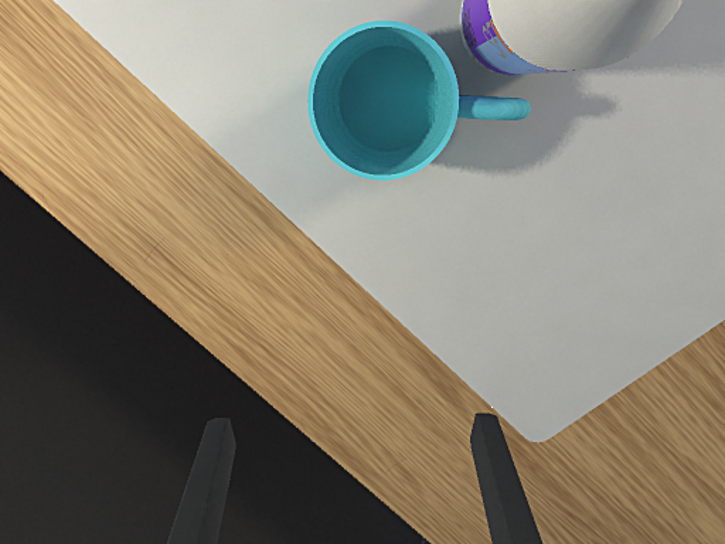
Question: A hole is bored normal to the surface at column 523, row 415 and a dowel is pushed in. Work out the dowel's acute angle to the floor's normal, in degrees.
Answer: 0

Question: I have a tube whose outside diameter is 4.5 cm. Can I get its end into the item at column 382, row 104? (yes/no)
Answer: yes

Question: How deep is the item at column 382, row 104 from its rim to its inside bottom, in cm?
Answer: 5.8

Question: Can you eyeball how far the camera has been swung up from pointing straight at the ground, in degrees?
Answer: 21

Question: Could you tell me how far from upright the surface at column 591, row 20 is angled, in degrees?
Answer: 24

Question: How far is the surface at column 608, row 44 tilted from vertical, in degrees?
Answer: 24

